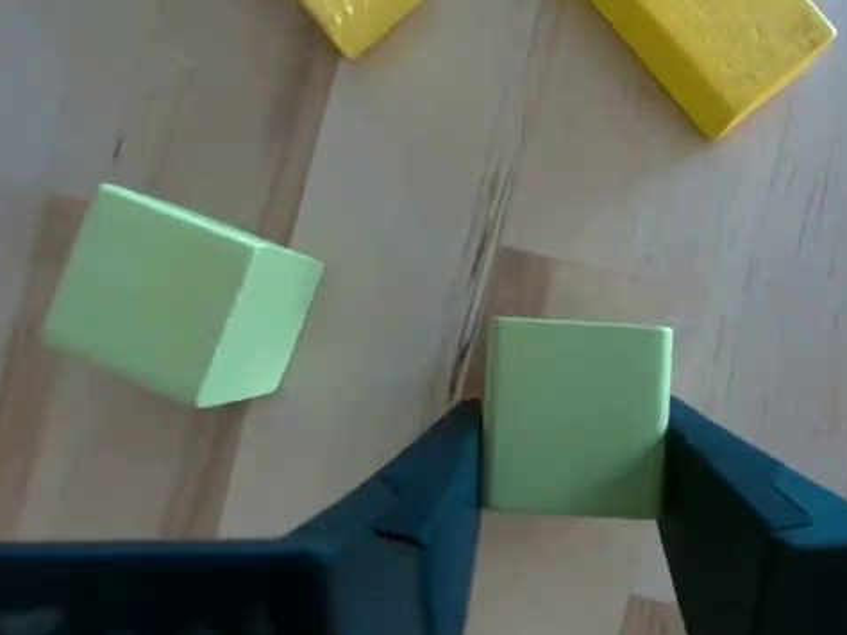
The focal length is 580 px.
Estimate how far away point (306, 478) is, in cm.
12.1
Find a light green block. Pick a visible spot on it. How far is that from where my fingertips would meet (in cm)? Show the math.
Where the fingertips would meet: at (565, 424), depth ≈ 10.9 cm
Light green block: at (579, 415), depth ≈ 9.1 cm
Forward = object depth - fingertip depth = 9.1 - 10.9 = -1.8 cm
Right of the fingertips ≈ 0.0 cm
Down from the fingertips ≈ -0.5 cm
Straight-line distance = √(forward² + right² + down²) = √((-1.8)² + 0.0² + (-0.5)²) = 1.9 cm
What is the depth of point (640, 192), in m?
0.116
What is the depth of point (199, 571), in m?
0.035
